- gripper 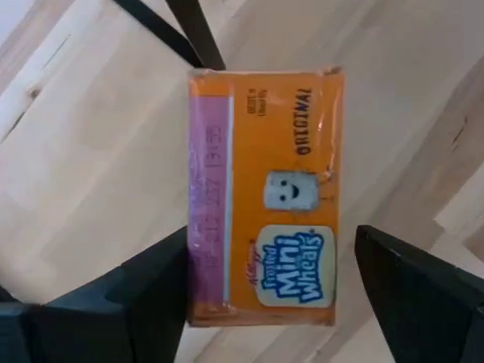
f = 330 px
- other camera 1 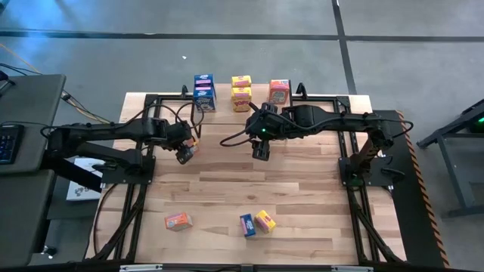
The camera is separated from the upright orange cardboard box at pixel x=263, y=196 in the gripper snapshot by 3 inches.
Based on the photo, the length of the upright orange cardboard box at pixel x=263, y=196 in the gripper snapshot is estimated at 3 inches.
